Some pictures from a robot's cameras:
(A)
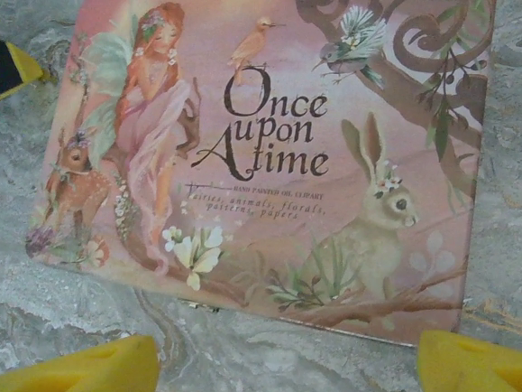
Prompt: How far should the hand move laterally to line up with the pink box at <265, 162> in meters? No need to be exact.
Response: left: 0.01 m

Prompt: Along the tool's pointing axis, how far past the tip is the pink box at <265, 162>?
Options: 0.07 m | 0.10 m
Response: 0.10 m

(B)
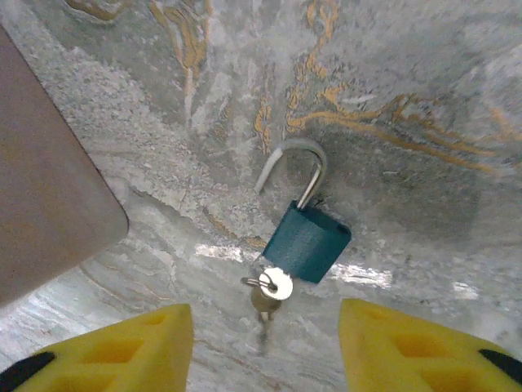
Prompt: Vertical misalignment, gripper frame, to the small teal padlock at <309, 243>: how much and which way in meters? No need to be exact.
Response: up: 0.01 m

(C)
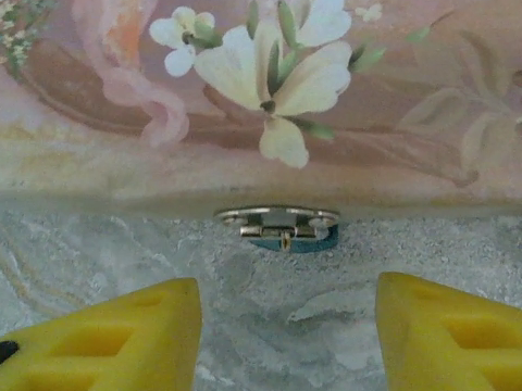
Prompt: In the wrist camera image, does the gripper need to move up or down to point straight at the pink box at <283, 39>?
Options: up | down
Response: up

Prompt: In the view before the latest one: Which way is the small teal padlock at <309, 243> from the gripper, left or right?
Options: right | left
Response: right

